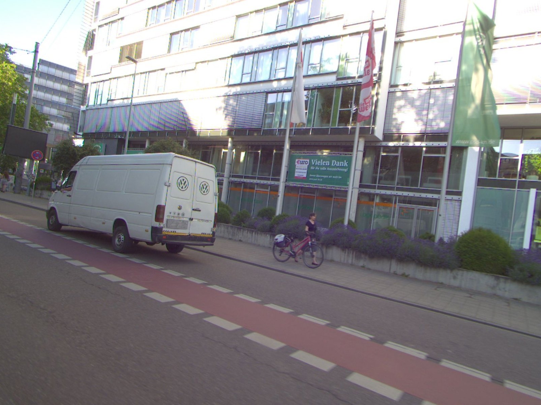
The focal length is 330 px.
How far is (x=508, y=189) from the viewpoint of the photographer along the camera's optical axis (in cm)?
1667

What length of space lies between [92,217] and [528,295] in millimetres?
11967

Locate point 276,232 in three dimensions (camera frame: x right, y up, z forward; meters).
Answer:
(0.25, -1.11, 12.96)

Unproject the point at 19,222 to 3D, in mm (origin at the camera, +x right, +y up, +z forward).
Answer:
(-9218, -726, 12947)

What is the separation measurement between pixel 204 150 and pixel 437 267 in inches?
966

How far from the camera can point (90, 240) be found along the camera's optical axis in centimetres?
1073

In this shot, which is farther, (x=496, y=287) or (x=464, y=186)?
(x=464, y=186)

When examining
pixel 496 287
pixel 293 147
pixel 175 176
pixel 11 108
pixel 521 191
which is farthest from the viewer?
pixel 11 108

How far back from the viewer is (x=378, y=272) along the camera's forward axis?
10490 mm

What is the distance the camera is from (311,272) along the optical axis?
9607 mm

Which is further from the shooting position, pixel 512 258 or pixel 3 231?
pixel 3 231

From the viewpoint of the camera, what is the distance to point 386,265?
34.3ft

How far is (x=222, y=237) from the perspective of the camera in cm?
905

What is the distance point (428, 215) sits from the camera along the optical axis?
62.0 feet

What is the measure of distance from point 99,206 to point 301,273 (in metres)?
5.91

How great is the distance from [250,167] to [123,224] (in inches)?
779

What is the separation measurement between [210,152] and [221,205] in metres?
21.7

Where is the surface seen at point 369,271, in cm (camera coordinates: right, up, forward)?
(318, -214, 1042)

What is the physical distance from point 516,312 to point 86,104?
44.4 metres

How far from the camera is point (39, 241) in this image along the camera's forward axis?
932 centimetres

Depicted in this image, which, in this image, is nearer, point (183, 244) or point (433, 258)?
point (183, 244)

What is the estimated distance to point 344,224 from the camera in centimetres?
1305

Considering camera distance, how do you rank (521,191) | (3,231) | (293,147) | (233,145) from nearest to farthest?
(3,231)
(521,191)
(293,147)
(233,145)
